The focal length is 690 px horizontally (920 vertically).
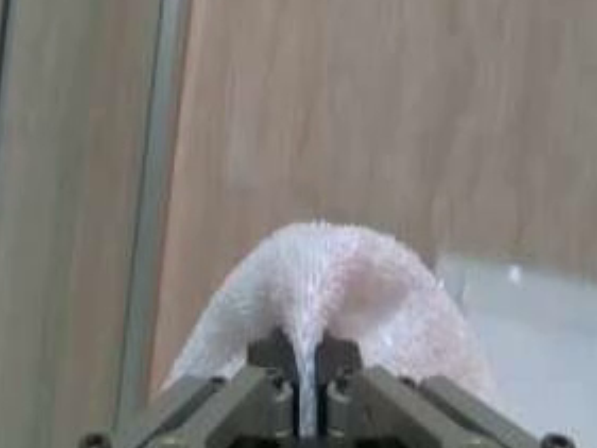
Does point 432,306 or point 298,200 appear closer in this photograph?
point 432,306

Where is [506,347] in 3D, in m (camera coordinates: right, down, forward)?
(0.174, 0.076, 0.592)

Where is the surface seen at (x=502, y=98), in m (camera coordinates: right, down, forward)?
(0.263, -0.123, 0.890)

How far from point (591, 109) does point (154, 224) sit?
1.896 ft

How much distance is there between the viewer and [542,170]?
88.9 cm

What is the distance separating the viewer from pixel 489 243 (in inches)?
35.42

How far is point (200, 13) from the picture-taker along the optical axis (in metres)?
0.933

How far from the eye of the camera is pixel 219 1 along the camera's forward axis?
930 mm

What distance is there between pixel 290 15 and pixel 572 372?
515 mm

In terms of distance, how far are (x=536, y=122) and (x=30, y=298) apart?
62.6 cm

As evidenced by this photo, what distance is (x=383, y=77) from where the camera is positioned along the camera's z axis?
35.71 inches

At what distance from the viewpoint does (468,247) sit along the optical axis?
35.61 inches

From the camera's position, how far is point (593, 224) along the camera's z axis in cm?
88.4

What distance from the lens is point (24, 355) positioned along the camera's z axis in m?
0.654

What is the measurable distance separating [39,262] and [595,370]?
0.494 metres
